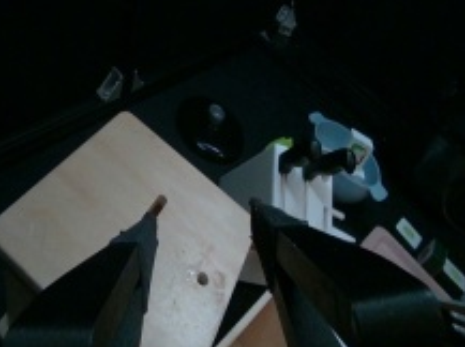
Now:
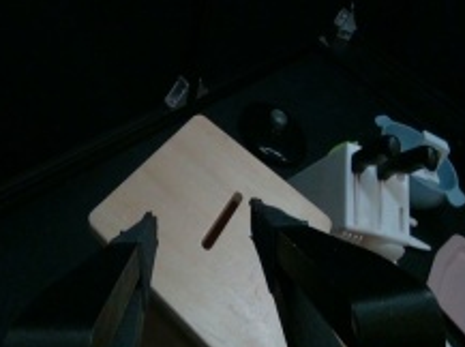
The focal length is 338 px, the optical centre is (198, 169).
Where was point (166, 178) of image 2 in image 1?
[83, 182]
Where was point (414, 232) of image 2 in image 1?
[342, 225]
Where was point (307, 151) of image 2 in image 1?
[244, 146]
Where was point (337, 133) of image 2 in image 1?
[273, 129]
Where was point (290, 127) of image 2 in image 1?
[227, 122]
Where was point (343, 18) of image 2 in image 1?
[284, 14]
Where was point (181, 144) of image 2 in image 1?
[102, 144]
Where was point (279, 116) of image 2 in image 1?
[217, 112]
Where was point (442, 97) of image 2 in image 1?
[371, 95]
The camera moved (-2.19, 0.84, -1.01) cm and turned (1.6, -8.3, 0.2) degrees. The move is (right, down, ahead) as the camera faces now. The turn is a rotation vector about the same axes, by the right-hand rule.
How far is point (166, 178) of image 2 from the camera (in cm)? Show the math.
Match in image 1: (83, 182)
Lens distortion: small
Without the rotation = (83, 182) rotated by (-1.6, 8.3, -0.2) degrees = (135, 191)
Shift in x = 135 - 166 = -31 px
Pixels from centre = 135 - 198 = -63 px
Depth = (focal length × move right - pixels from centre × move ahead) / shift = (338 × (-2.19) - (-63) × (-1.01)) / (-31) = (-740.22 - 63.63) / (-31) = -803.85 / (-31) = 25.9 cm
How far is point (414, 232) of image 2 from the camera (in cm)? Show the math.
Match in image 1: (342, 225)
Lens distortion: small, but non-square pixels can throw off triangulation
Estimated depth ≈ 45.7 cm
